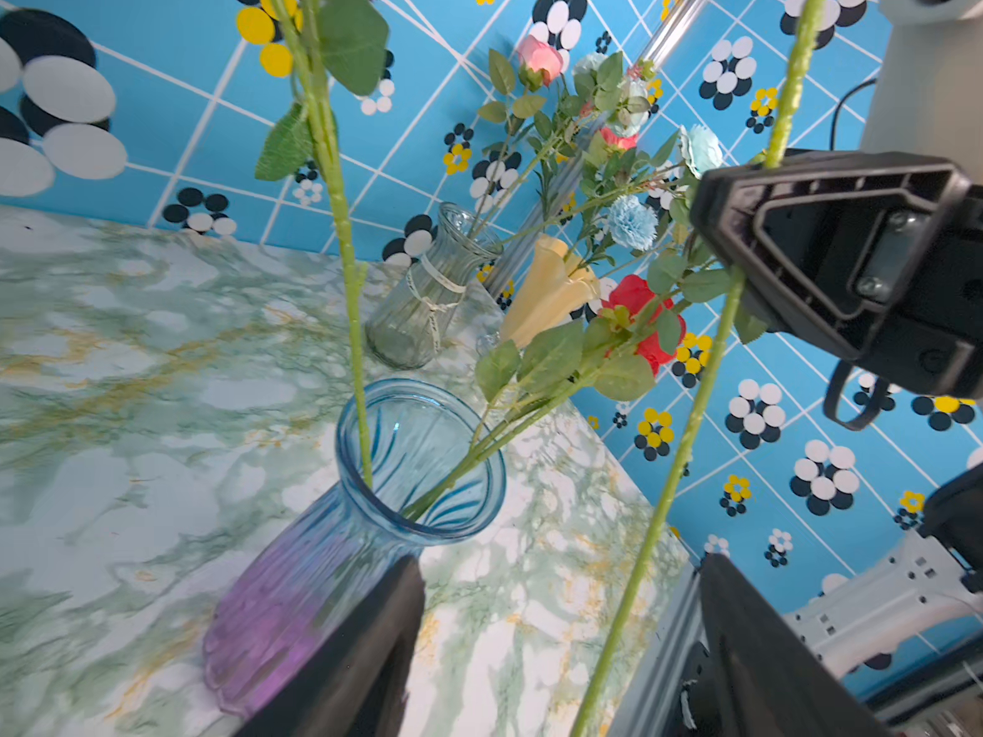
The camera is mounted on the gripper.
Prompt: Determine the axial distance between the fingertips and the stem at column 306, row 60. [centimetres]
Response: 11

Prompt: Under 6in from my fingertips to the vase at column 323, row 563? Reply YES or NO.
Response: NO

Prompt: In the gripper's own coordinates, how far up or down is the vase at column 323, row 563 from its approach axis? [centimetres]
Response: 13 down

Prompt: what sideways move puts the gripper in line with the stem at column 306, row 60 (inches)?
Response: 3 to the left

